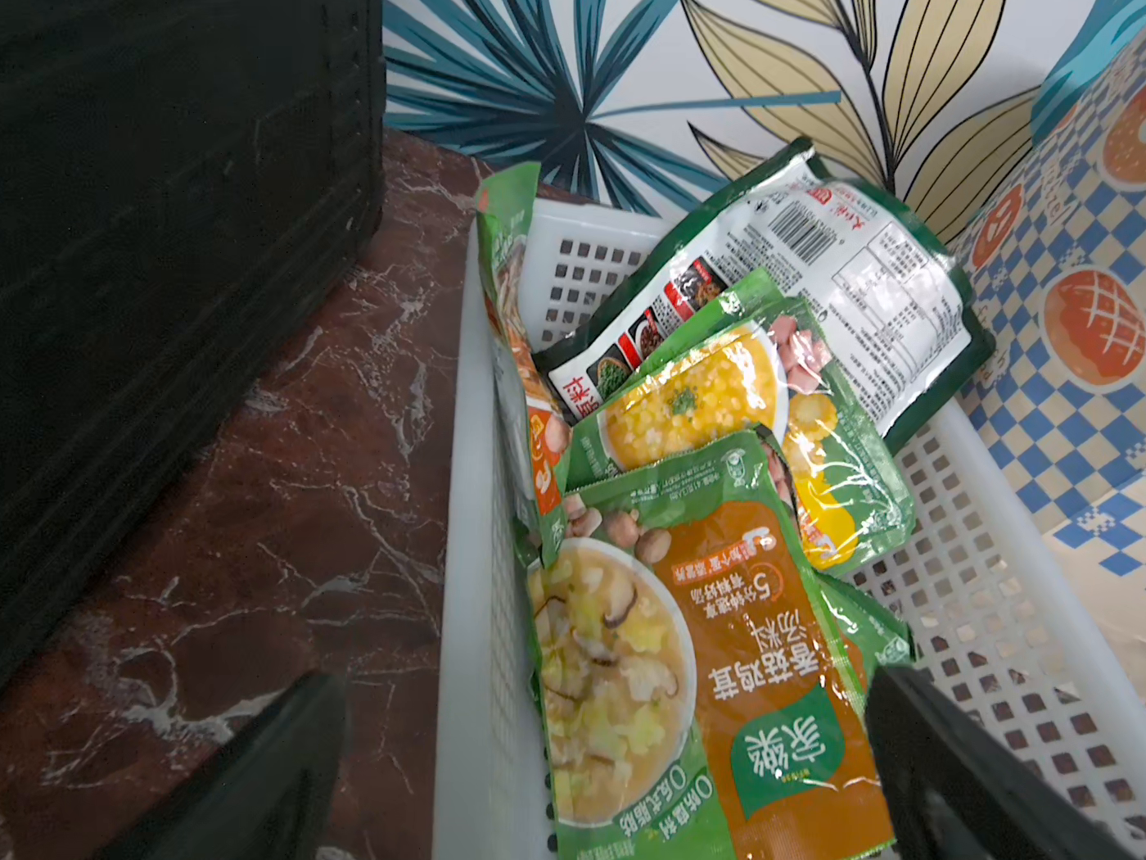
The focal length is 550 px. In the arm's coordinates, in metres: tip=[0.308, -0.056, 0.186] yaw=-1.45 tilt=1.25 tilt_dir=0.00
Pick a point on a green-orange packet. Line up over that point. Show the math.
Green-orange packet: pixel (715, 655)
Where the gripper would land: (453, 828)
Gap right in the image ≈ 0.088 m
Gap up in the image ≈ 0.049 m
Image right, in the arm's axes = (cos(yaw), sin(yaw)) = (cos(-1.45), sin(-1.45)) = (0.121, -0.993)
Image up, in the arm's axes = (-sin(yaw), cos(yaw)) = (0.993, 0.121)
Move = gap right * image right + gap up * image up = 0.088 * (0.121, -0.993) + 0.049 * (0.993, 0.121) = (0.059, -0.081) m
Target = tip + move = (0.308, -0.056) + (0.059, -0.081) = (0.367, -0.137) m
Length of the move = sqrt(0.059^2 + (-0.081)^2) = 0.100 m
Lined up before moving (within 0.02 m)? 0.100 >= 0.02, so no
